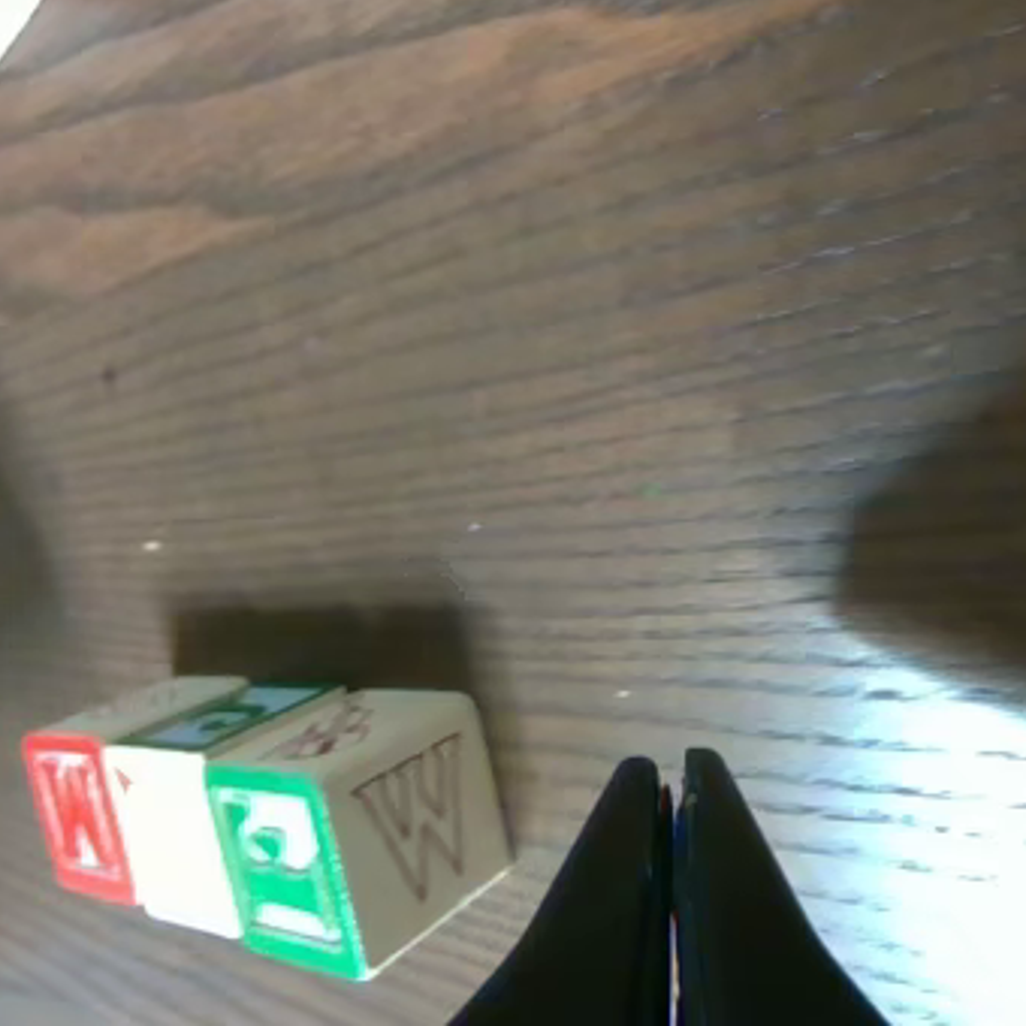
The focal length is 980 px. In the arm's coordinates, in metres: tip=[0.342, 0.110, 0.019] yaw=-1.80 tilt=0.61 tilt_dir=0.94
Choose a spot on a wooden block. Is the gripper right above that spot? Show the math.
Wooden block: pixel (155, 758)
Spot straight below the gripper: (790, 721)
Offset right in the picture ≈ -0.094 m
Offset up in the picture ≈ -0.020 m
Picture right, in the arm's axes = (cos(yaw), sin(yaw)) = (cos(-1.80), sin(-1.80)) = (-0.227, -0.974)
Picture up, in the arm's axes = (-sin(yaw), cos(yaw)) = (0.974, -0.227)
Move = offset right · picture right + offset up · picture up = -0.094 · (-0.227, -0.974) + (-0.020) · (0.974, -0.227) = (0.002, 0.096) m
Target = tip + move = (0.342, 0.110) + (0.002, 0.096) = (0.344, 0.206) m
Length of the move = √(0.002² + 0.096²) = 0.096 m
Lined up (within 0.02 m)? 0.096 ≥ 0.02, so no
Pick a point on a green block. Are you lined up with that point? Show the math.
Green block: pixel (270, 804)
Spot straight below the gripper: (790, 721)
Offset right in the picture ≈ -0.065 m
Offset up in the picture ≈ -0.018 m
Picture right, in the arm's axes = (cos(yaw), sin(yaw)) = (cos(-1.80), sin(-1.80)) = (-0.227, -0.974)
Picture up, in the arm's axes = (-sin(yaw), cos(yaw)) = (0.974, -0.227)
Move = offset right · picture right + offset up · picture up = -0.065 · (-0.227, -0.974) + (-0.018) · (0.974, -0.227) = (-0.003, 0.067) m
Target = tip + move = (0.342, 0.110) + (-0.003, 0.067) = (0.339, 0.177) m
Length of the move = √((-0.003)² + 0.067²) = 0.067 m
Lined up (within 0.02 m)? 0.067 ≥ 0.02, so no
